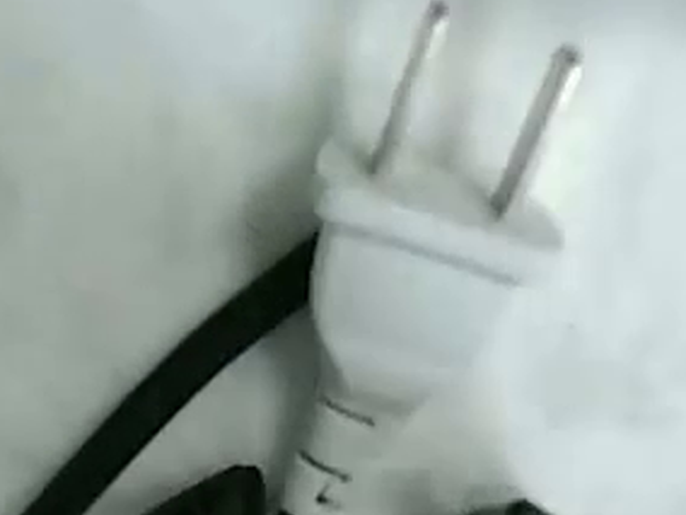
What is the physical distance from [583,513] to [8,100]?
0.263 ft

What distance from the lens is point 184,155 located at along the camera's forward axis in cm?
12.1

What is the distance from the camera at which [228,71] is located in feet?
0.391

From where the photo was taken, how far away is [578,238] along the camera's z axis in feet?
0.401

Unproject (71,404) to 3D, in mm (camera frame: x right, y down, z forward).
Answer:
(-32, 17, 126)

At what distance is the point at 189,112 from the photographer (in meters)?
0.120

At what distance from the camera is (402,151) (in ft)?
0.392

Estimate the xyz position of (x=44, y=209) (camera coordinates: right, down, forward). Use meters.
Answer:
(-0.033, -0.005, 0.122)

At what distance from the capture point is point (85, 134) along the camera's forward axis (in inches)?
4.74

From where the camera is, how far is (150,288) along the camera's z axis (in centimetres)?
12.3

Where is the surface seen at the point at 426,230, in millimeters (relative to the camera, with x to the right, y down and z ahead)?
(8, -3, 111)

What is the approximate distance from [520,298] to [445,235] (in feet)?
0.056

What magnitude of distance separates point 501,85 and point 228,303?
0.038m

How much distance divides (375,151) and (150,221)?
0.086 feet

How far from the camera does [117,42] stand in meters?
0.119

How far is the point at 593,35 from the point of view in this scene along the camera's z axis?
119 mm

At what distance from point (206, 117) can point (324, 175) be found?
0.016 meters
